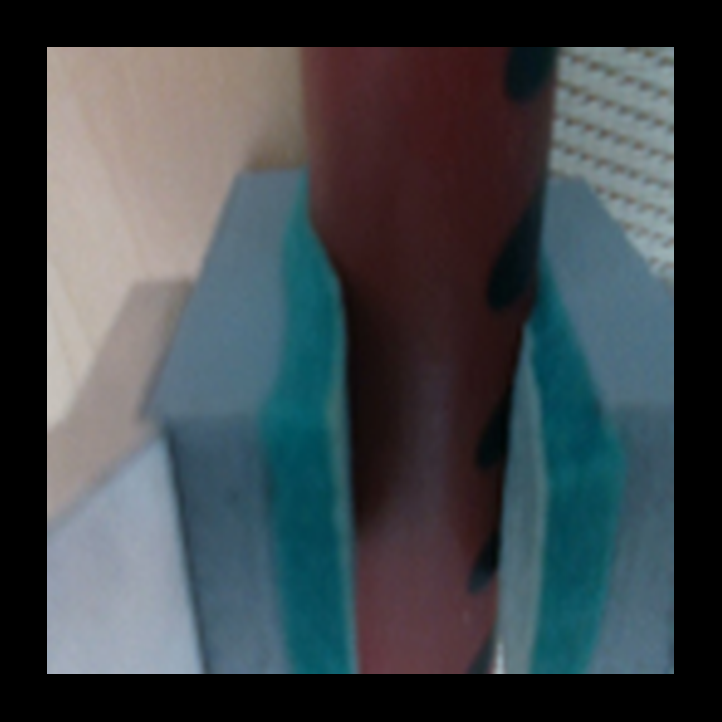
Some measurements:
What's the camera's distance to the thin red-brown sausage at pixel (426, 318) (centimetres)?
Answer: Approximately 5.9 cm
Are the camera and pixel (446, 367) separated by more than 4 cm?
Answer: Yes
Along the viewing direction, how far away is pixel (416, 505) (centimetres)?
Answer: Approximately 6.6 cm
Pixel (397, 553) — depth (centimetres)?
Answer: Approximately 6.8 cm
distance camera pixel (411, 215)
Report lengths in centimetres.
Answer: Approximately 5.6 cm
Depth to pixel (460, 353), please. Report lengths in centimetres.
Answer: Approximately 6.0 cm
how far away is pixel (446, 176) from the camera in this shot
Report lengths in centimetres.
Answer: Approximately 5.4 cm
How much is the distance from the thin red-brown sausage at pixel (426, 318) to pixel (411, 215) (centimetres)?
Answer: Approximately 0.8 cm
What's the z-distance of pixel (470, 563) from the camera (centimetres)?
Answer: Approximately 7.1 cm
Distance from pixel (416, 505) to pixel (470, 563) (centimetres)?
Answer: Approximately 1.0 cm
